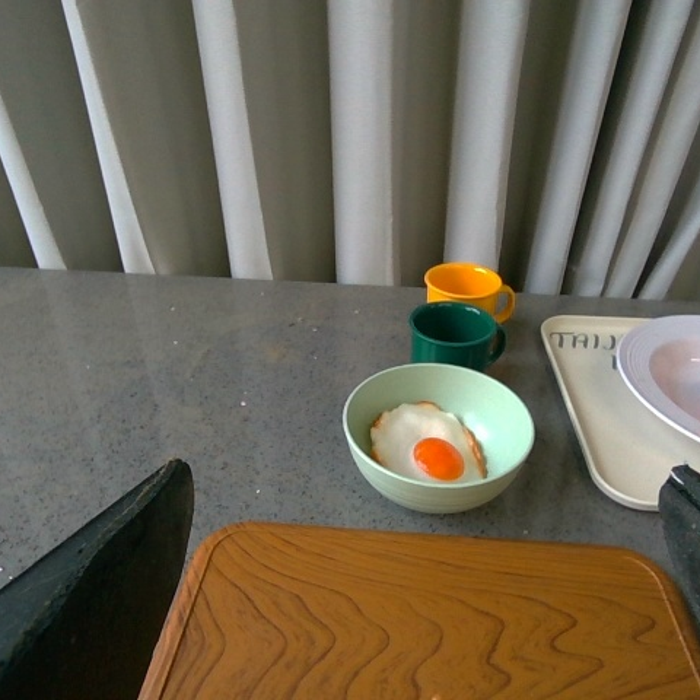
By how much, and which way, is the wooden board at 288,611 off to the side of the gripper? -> 5.4 centimetres left to line up with the wooden board at 288,611.
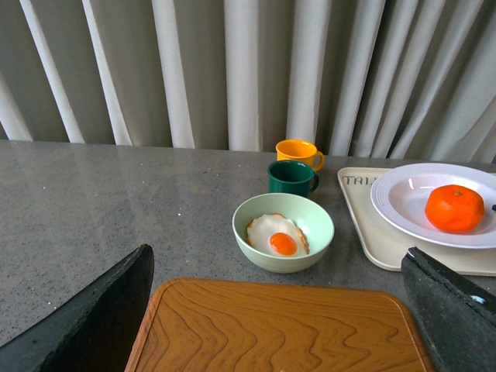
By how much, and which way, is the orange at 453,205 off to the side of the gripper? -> 28.4 centimetres right to line up with the orange at 453,205.
